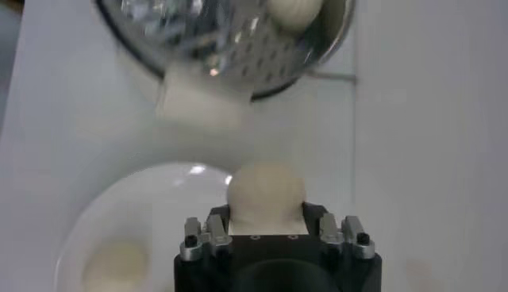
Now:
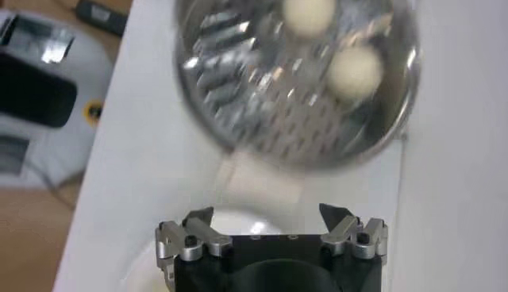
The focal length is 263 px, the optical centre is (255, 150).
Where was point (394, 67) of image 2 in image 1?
out of view
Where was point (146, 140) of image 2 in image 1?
[77, 92]
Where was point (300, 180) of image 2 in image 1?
[244, 98]
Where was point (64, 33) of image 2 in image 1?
out of view
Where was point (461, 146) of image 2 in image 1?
[404, 80]
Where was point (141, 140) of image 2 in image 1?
[71, 93]
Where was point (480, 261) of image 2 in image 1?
[426, 181]
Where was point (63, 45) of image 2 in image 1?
out of view
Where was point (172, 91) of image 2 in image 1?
[102, 38]
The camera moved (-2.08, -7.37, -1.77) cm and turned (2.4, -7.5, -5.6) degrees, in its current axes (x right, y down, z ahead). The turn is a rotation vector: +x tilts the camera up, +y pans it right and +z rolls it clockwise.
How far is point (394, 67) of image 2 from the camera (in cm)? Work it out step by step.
In image 1: out of view, so can't triangulate
Depth ~ 34.3 cm
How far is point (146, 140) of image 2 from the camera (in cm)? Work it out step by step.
In image 1: (77, 92)
Lens distortion: small
Corrected for the turn = (77, 92) rotated by (-2.4, 7.5, 5.6) degrees = (130, 93)
Shift in y = 93 - 140 = -47 px
Pixels from centre = 93 - 150 = -57 px
Depth = (focal length * move down - pixels from centre * move ahead) / shift = (263 * (-7.37) - (-57) * (-1.77)) / (-47) = (-1938.31 - 100.89) / (-47) = -2039.2 / (-47) = 43.4 cm
